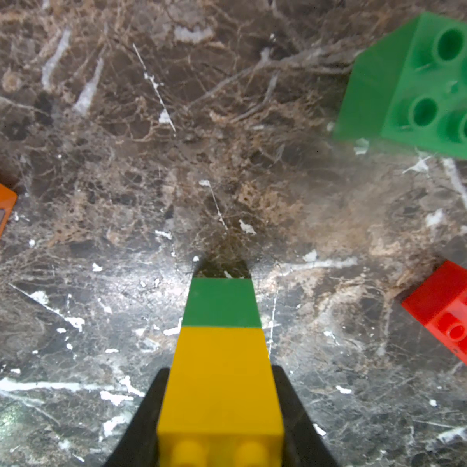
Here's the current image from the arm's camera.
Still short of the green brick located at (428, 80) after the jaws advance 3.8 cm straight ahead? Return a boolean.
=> false
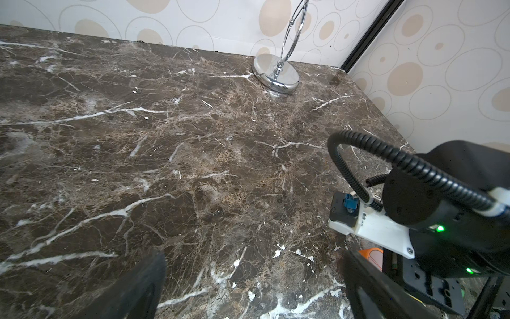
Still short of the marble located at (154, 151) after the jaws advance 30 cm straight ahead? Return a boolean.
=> false
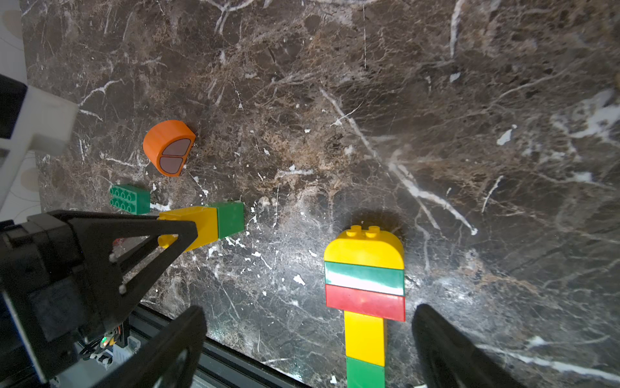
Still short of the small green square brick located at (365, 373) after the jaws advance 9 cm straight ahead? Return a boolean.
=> false
